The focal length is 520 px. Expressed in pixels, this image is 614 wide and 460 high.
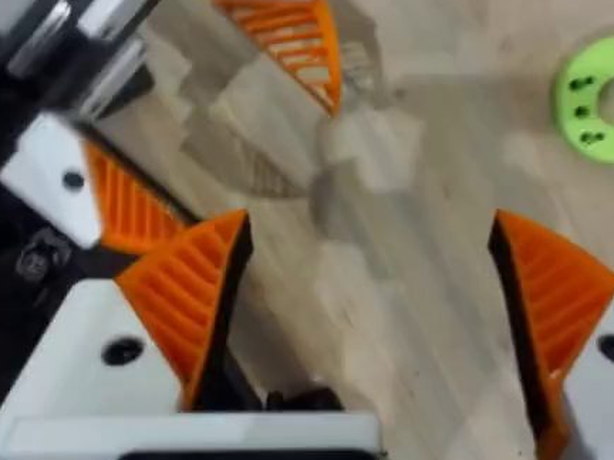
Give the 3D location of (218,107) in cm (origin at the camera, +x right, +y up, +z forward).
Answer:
(-7.2, 10.1, 43.4)

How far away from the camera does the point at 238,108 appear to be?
0.43 meters

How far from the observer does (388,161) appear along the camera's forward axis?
406 millimetres

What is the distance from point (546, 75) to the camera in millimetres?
360

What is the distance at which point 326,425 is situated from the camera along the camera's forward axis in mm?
100

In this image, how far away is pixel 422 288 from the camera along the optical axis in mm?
423

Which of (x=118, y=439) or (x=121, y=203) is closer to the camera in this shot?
(x=118, y=439)

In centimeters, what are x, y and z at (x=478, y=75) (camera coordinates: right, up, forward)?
(12.7, 11.4, 37.3)

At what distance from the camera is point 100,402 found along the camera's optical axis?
11.7 cm

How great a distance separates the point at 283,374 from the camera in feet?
1.56

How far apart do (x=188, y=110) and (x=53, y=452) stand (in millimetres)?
370

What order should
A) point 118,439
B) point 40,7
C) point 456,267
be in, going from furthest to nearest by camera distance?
1. point 456,267
2. point 40,7
3. point 118,439

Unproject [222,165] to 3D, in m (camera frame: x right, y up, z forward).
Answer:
(-0.070, 0.055, 0.445)

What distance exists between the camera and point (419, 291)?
1.390ft

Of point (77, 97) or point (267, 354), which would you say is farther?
point (267, 354)

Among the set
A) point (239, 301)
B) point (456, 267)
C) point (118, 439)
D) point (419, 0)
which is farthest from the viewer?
point (239, 301)

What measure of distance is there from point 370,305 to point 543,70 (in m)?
0.23

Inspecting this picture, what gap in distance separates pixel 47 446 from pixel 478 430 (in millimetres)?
410

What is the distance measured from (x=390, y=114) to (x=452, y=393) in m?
0.24

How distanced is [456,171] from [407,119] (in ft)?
0.18

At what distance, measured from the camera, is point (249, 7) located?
0.838 feet

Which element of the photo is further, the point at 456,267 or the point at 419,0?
the point at 456,267

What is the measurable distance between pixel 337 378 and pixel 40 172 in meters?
0.30
